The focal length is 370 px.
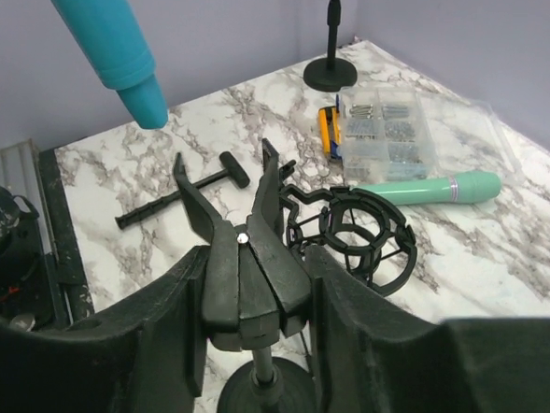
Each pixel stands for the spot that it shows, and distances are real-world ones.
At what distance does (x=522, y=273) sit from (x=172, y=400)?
0.496m

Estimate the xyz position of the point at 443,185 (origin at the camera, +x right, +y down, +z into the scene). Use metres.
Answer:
(0.234, -0.029, 0.507)

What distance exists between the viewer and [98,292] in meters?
0.470

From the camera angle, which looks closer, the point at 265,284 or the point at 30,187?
the point at 265,284

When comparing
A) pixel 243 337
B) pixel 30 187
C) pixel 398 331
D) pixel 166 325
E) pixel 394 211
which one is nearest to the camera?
pixel 398 331

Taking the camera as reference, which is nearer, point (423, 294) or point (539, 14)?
point (423, 294)

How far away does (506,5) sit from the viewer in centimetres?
56.2

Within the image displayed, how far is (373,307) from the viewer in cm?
8.3

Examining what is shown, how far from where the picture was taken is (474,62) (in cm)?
64.8

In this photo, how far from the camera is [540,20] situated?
53.0 centimetres

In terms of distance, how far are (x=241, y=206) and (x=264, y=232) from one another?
409mm

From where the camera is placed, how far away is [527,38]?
556 mm

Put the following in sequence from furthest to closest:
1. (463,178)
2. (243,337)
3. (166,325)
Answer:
(463,178), (243,337), (166,325)

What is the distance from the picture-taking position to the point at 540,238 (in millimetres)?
487

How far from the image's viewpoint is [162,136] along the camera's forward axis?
66.3 centimetres

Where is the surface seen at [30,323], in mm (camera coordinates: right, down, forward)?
(-294, 141, 436)

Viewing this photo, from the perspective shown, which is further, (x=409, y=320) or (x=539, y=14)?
(x=539, y=14)

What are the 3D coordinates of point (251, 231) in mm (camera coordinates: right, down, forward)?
(-9, 10, 143)

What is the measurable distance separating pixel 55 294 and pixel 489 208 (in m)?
0.602

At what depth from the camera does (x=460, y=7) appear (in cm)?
63.0

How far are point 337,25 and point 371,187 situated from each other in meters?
0.341

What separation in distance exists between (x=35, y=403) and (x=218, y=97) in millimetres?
731

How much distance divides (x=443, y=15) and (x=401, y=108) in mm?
192
